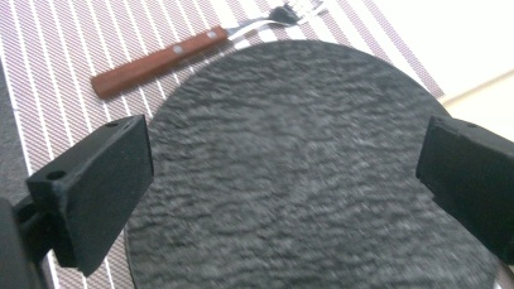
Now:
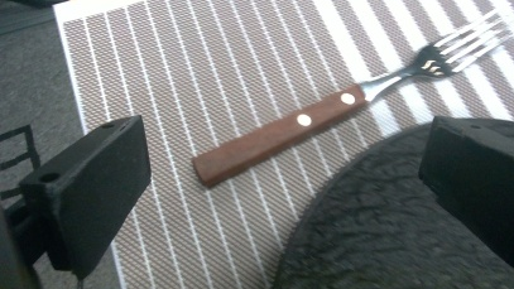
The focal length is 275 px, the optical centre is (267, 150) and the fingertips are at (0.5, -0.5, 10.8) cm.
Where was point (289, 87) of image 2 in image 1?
[170, 23]
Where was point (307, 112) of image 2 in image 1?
[181, 44]
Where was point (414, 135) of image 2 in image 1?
[262, 48]
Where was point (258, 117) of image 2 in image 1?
[144, 45]
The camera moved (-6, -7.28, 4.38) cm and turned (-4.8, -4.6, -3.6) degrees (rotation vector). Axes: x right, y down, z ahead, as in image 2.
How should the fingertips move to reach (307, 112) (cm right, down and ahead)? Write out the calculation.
Match in image 1: (181, 44)
Lens distortion: small
Corrected for the turn = (181, 44) rotated by (4.8, 4.6, 3.6) degrees = (210, 15)
Shift in x = 210 − 307 = -97 px
Pixels from centre = 210 − 267 = -57 px
Depth = (focal length × move right − pixels from centre × move ahead) ÷ shift = (275 × (-6) − (-57) × 4.38) ÷ (-97) = (-1650 − (-249.66)) ÷ (-97) = -1400.34 ÷ (-97) = 14.4 cm
Right of the camera = (x − centre x) × depth ÷ focal length = (307 − 267) × 14.4 ÷ 275 = 2.1 cm
Down from the camera = (y − centre y) × depth ÷ focal length = (112 − 150) × 14.4 ÷ 275 = -2.0 cm
Offset = (right, down, depth) − fingertips = (2.1, -2.0, 14.4) − (0.5, -0.5, 10.8) = (1.6, -1.5, 3.6) cm
If I closed now, would that point be between the fingertips? no
